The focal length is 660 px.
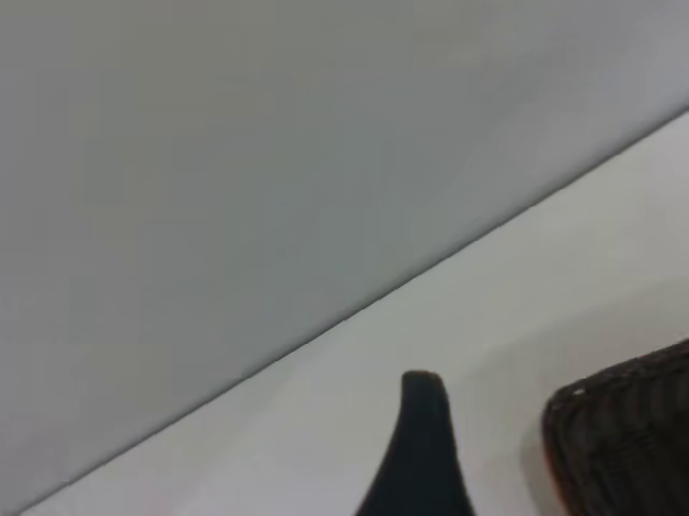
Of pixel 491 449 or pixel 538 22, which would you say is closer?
pixel 538 22

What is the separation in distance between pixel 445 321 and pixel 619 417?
208 mm

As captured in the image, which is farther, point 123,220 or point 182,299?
point 182,299

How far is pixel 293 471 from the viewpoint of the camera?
0.66 metres

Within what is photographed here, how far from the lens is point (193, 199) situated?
49.8 cm

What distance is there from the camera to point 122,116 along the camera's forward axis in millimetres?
417

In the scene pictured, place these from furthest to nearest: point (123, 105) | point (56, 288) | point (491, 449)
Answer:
point (491, 449), point (56, 288), point (123, 105)

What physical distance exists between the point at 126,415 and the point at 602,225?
1.769ft

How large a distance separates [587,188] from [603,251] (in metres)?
0.08

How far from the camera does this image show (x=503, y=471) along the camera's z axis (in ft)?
2.04

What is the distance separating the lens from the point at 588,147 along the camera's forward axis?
0.71 m

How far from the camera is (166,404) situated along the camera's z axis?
27.68 inches

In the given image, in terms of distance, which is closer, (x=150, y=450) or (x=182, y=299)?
(x=182, y=299)

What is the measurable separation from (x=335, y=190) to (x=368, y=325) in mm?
204

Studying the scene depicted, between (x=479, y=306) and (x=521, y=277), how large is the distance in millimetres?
55

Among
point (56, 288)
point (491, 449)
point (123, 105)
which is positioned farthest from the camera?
point (491, 449)

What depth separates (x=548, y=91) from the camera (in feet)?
1.98

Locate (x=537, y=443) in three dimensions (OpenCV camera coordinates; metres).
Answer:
(0.175, 0.168, 0.626)

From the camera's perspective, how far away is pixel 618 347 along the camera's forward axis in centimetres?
65.0

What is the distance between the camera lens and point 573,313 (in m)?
0.68

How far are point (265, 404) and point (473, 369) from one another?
0.22 metres

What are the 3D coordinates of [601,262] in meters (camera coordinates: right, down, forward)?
(0.261, -0.003, 0.694)

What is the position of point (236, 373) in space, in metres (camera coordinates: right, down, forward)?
(-0.126, 0.118, 0.721)
